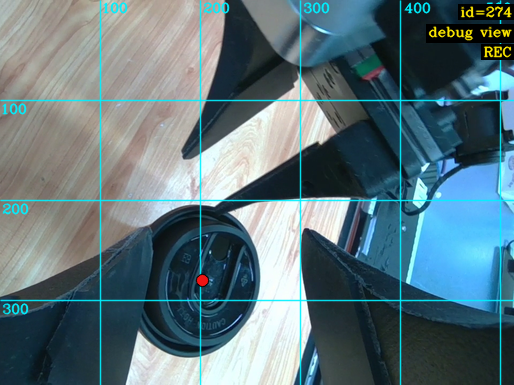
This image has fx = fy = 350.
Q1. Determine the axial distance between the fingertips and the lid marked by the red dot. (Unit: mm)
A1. 8

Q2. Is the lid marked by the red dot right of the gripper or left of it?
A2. left

